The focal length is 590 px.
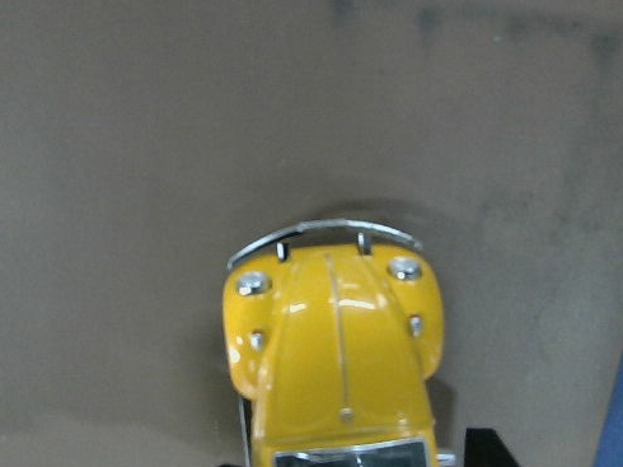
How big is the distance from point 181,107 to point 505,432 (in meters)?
0.119

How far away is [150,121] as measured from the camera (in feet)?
0.431

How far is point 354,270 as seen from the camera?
122mm

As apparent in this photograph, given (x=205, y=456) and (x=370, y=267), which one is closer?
(x=370, y=267)

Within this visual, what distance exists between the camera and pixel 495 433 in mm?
148

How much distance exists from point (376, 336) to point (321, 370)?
0.013 m

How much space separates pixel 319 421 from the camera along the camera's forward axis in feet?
0.374

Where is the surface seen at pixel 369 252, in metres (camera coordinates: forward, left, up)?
(0.133, -0.013, -0.004)

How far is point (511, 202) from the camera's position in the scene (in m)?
0.144

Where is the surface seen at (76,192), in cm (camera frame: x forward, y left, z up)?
(13.3, 5.3, 0.9)

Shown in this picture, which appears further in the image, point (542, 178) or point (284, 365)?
point (542, 178)

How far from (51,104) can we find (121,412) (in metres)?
0.076

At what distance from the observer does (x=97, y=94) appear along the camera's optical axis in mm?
129

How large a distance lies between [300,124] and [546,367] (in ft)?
0.298

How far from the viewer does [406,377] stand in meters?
0.115

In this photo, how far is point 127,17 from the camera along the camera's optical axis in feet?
0.414

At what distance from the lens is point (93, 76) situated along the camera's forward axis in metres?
0.128

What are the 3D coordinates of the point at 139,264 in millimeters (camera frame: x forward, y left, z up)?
(138, 41, -7)

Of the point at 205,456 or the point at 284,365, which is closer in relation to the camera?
the point at 284,365

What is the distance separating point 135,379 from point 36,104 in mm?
68
